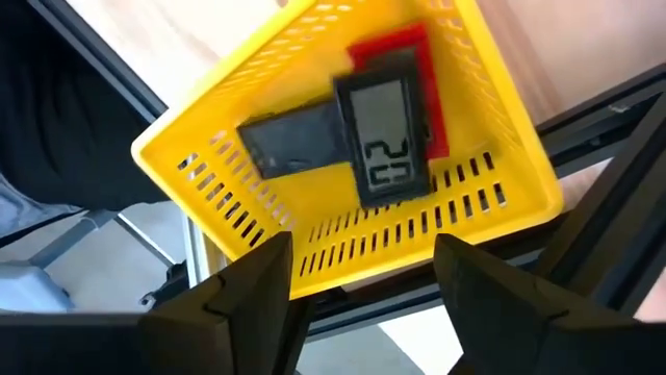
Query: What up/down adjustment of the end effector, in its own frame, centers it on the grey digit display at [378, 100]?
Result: up: 0.041 m
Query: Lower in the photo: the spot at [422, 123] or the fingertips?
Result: the fingertips
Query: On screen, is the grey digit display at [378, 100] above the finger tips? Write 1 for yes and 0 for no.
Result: 1
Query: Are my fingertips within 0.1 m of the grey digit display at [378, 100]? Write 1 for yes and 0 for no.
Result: 1
